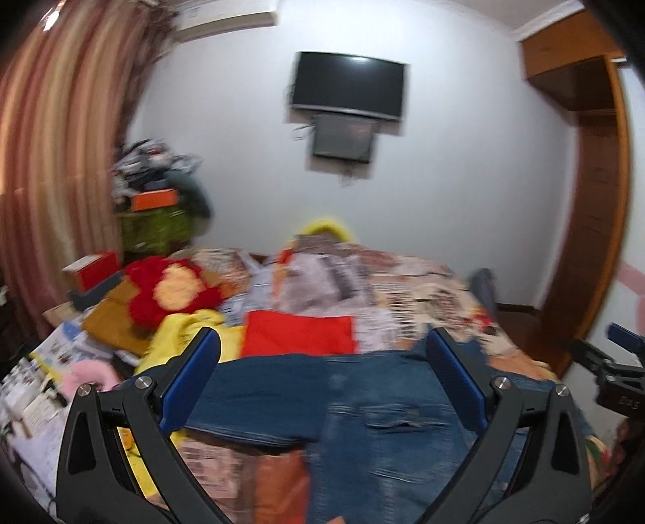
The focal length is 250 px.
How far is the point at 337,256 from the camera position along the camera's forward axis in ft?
2.885

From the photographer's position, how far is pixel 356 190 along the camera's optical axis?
1572mm

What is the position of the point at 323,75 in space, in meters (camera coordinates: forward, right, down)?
(1.254, -0.003, -1.177)

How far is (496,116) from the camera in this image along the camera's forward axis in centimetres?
126.6

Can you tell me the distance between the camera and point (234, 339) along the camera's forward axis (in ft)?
1.589

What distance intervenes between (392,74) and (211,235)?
1724 mm

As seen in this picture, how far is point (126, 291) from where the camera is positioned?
0.599 m

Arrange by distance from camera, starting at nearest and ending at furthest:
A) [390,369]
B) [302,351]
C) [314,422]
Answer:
[314,422] < [390,369] < [302,351]

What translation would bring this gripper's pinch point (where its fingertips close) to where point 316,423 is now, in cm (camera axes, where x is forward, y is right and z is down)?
(18.2, -1.0, 21.0)

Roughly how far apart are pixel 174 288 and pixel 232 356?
0.284 meters

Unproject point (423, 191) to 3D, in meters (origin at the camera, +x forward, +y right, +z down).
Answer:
(1.530, 0.670, -0.465)

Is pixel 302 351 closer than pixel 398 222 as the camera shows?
Yes

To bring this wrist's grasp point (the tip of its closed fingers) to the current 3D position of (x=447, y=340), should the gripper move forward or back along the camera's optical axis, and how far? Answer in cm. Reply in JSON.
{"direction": "back", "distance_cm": 3.2}

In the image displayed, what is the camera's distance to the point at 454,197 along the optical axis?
1.521 metres

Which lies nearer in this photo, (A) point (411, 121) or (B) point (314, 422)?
(B) point (314, 422)

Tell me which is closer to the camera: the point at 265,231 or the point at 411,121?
the point at 411,121

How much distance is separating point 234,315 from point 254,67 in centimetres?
166.1

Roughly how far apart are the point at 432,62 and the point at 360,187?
111.3 centimetres

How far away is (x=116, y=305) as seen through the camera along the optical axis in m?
0.531

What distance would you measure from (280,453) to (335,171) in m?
1.534

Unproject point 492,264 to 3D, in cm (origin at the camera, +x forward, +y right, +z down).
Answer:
(165.6, 135.0, 3.4)

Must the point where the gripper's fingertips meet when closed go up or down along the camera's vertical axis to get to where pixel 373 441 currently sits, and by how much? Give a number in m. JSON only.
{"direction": "down", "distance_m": 0.208}

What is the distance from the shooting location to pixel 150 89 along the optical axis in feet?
4.362

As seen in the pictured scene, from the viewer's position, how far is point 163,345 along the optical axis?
39.5cm

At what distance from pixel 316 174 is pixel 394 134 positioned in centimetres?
58.7

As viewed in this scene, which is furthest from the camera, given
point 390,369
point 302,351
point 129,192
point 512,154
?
point 512,154

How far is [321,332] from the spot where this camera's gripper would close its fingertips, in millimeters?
414
